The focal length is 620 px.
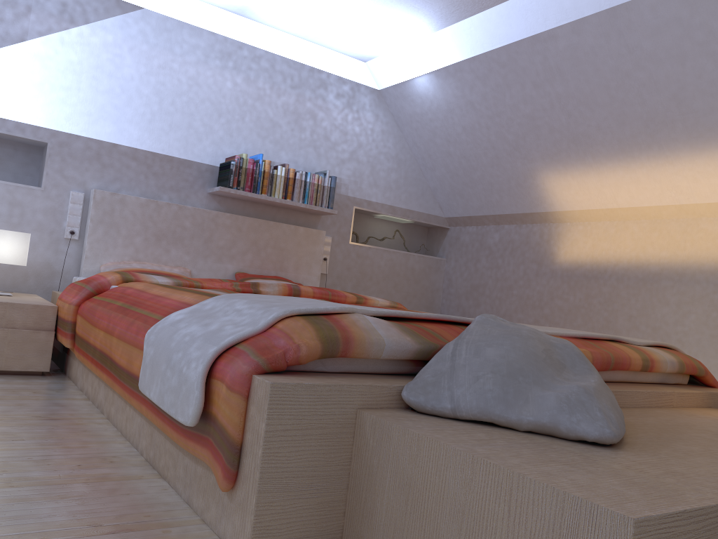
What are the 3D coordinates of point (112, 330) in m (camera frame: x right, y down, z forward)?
(-0.86, 0.21, 2.17)

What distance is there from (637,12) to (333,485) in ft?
9.81

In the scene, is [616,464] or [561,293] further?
[561,293]

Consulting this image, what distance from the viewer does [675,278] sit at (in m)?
3.75

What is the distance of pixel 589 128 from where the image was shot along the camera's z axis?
3.84 m

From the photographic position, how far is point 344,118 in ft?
15.9

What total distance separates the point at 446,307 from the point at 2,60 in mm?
3683

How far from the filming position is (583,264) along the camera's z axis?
4303 mm

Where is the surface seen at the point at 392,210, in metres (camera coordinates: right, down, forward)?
(0.27, -0.48, 5.13)

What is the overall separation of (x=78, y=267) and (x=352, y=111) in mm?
2332

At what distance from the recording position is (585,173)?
4.07 meters

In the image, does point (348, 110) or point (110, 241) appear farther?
point (348, 110)

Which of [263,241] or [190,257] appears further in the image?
[263,241]

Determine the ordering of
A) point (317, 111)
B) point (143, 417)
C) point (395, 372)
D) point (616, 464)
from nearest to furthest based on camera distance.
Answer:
1. point (616, 464)
2. point (395, 372)
3. point (143, 417)
4. point (317, 111)

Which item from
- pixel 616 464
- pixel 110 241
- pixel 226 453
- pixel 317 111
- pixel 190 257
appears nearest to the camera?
pixel 616 464

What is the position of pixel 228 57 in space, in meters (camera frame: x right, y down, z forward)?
(-0.91, -1.46, 4.31)

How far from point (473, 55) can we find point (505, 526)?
368cm

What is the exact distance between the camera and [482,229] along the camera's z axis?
5156 millimetres

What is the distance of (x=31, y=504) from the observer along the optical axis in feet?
4.53

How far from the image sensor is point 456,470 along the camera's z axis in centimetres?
107

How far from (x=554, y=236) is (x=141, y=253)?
9.41 ft

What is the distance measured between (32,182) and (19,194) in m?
0.33

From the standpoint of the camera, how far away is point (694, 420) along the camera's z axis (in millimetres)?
1792
